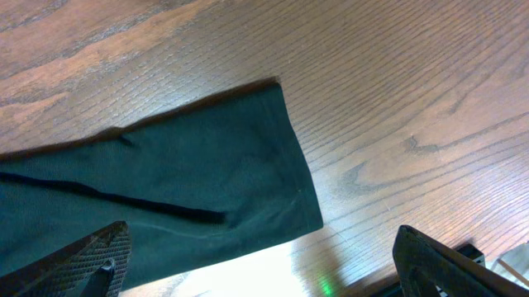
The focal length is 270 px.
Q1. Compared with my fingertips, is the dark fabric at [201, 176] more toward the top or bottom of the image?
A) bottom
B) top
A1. B)

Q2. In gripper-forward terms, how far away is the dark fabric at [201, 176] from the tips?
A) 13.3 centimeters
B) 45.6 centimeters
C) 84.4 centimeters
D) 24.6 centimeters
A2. A)

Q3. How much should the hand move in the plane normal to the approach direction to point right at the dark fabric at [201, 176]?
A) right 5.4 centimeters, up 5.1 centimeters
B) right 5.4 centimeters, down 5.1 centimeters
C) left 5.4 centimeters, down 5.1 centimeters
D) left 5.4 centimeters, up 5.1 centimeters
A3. C)

